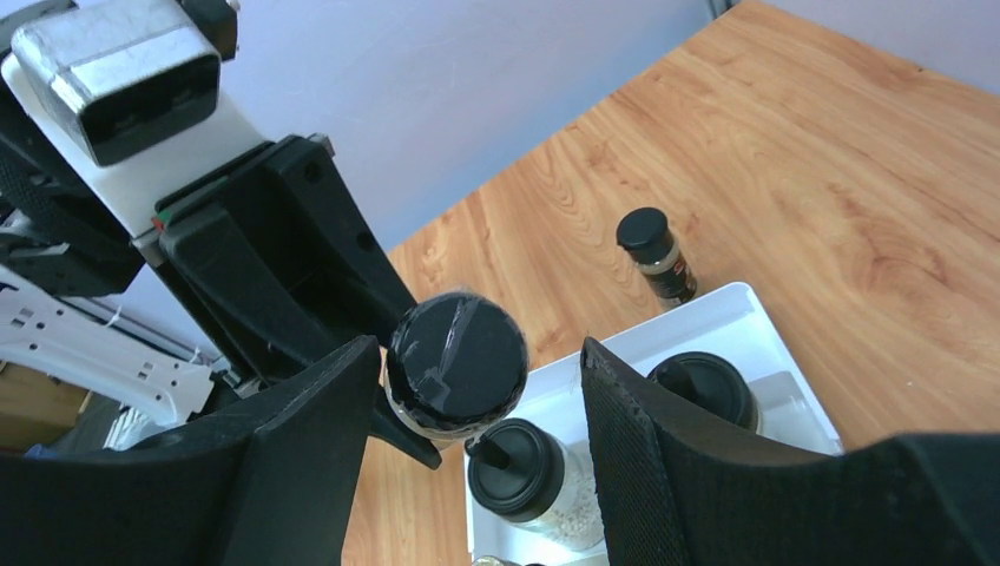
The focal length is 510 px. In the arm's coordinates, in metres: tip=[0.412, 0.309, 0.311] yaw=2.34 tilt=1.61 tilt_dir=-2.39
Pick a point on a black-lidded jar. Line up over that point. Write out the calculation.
Black-lidded jar: pixel (647, 241)
Spot straight below the gripper: (474, 346)
Error right in the picture ~ 0.036 m
Error up in the picture ~ 0.193 m
Picture right, in the arm's axes = (cos(yaw), sin(yaw)) = (cos(2.34), sin(2.34)) = (-0.696, 0.718)
Picture up, in the arm's axes = (-sin(yaw), cos(yaw)) = (-0.718, -0.696)
Move = error right * picture right + error up * picture up = 0.036 * (-0.696, 0.718) + 0.193 * (-0.718, -0.696) = (-0.164, -0.108) m
New position = tip + move = (0.412, 0.309) + (-0.164, -0.108) = (0.248, 0.201) m
Length of the move = sqrt((-0.164)**2 + (-0.108)**2) = 0.196 m
Already lined up (within 0.02 m)? 0.196 >= 0.02, so no
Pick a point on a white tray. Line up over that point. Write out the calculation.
White tray: pixel (719, 324)
Spot straight below the gripper: (474, 346)
Error right in the picture ~ 0.063 m
Error up in the picture ~ 0.170 m
Picture right, in the arm's axes = (cos(yaw), sin(yaw)) = (cos(2.34), sin(2.34)) = (-0.696, 0.718)
Picture up, in the arm's axes = (-sin(yaw), cos(yaw)) = (-0.718, -0.696)
Move = error right * picture right + error up * picture up = 0.063 * (-0.696, 0.718) + 0.170 * (-0.718, -0.696) = (-0.166, -0.073) m
New position = tip + move = (0.412, 0.309) + (-0.166, -0.073) = (0.246, 0.236) m
Length of the move = sqrt((-0.166)**2 + (-0.073)**2) = 0.181 m
Already lined up (within 0.02 m)? 0.181 >= 0.02, so no
